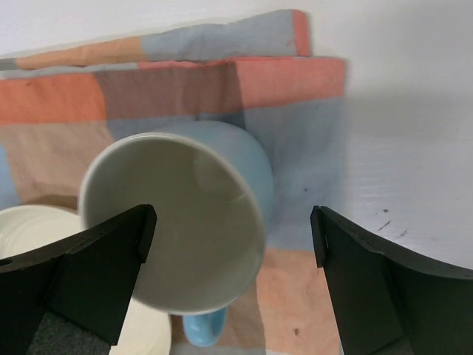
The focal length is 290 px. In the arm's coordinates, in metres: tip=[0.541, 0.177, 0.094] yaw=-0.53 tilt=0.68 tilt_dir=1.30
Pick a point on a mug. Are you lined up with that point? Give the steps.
Mug: pixel (185, 207)
Spot straight below the gripper: (253, 182)
Error right in the picture ≈ -0.040 m
Error up in the picture ≈ -0.012 m
Picture right, in the arm's axes = (cos(yaw), sin(yaw)) = (cos(-0.53), sin(-0.53)) = (0.863, -0.506)
Picture up, in the arm's axes = (-sin(yaw), cos(yaw)) = (0.506, 0.863)
Move = error right × picture right + error up × picture up = -0.040 × (0.863, -0.506) + (-0.012) × (0.506, 0.863) = (-0.041, 0.010) m
Goal = tip + move = (0.541, 0.177) + (-0.041, 0.010) = (0.500, 0.187) m
Length of the move = √((-0.041)² + 0.010²) = 0.042 m
Lined up (within 0.02 m)? 0.042 ≥ 0.02, so no
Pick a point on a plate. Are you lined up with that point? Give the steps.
Plate: pixel (29, 222)
Spot straight below the gripper: (253, 182)
Error right in the picture ≈ -0.192 m
Error up in the picture ≈ -0.043 m
Picture right, in the arm's axes = (cos(yaw), sin(yaw)) = (cos(-0.53), sin(-0.53)) = (0.863, -0.506)
Picture up, in the arm's axes = (-sin(yaw), cos(yaw)) = (0.506, 0.863)
Move = error right × picture right + error up × picture up = -0.192 × (0.863, -0.506) + (-0.043) × (0.506, 0.863) = (-0.187, 0.060) m
Goal = tip + move = (0.541, 0.177) + (-0.187, 0.060) = (0.354, 0.237) m
Length of the move = √((-0.187)² + 0.060²) = 0.196 m
Lined up (within 0.02 m)? 0.196 ≥ 0.02, so no
